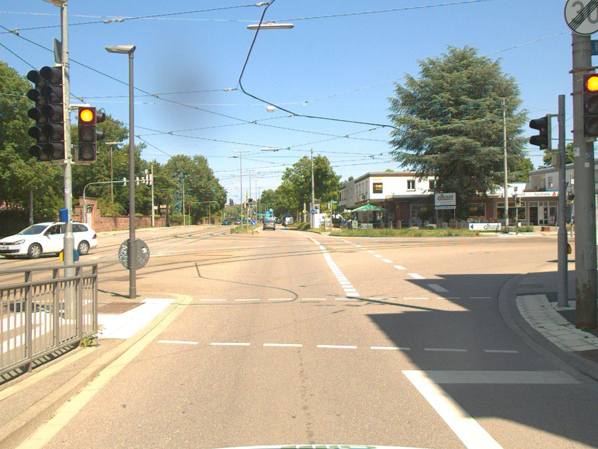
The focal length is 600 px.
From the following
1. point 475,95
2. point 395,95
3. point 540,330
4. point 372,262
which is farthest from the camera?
point 395,95

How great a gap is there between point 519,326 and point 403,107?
58054mm

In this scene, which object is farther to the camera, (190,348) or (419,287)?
(419,287)

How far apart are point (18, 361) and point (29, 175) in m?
46.1

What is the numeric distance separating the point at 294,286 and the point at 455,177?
2012 inches

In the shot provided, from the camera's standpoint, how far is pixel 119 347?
7157 mm

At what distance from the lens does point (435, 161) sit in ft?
198

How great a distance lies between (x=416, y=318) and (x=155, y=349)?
4.21m

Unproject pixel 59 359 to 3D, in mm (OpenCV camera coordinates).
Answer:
(-2559, 1379, 6458)

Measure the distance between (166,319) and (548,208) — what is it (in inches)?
2748

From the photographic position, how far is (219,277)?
16.1 metres

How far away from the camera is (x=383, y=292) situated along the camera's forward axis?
12.7 meters

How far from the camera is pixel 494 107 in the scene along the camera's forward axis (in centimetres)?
6417

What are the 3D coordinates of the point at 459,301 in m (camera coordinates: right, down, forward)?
(2.99, 1.37, 11.25)

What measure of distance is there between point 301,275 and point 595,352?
404 inches

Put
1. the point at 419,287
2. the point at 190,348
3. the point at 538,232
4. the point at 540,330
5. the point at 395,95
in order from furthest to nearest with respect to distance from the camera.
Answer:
the point at 395,95 > the point at 538,232 > the point at 419,287 > the point at 540,330 > the point at 190,348

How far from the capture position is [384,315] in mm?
9852

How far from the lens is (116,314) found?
9848 millimetres

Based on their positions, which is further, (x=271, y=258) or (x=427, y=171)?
(x=427, y=171)

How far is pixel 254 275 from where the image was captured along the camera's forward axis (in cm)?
1667

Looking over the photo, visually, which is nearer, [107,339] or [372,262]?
[107,339]

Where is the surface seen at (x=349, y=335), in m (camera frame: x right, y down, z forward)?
(0.68, 1.43, 8.17)

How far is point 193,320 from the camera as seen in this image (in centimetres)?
943
